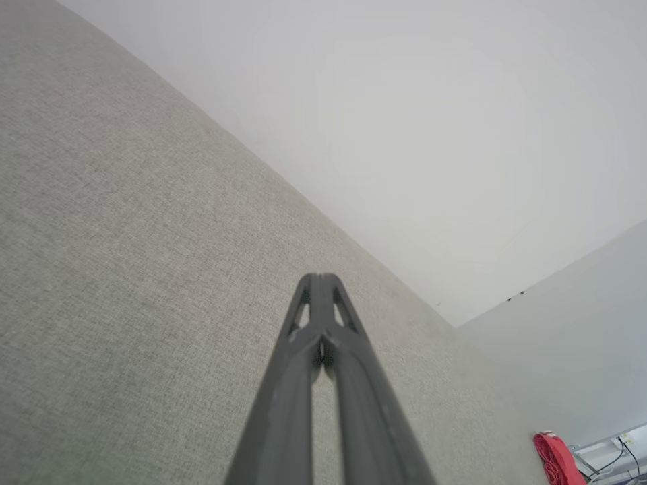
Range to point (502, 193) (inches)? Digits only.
26.4

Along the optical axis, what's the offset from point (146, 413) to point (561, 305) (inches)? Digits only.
26.8

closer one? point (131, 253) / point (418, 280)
point (131, 253)

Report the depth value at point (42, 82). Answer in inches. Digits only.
9.7

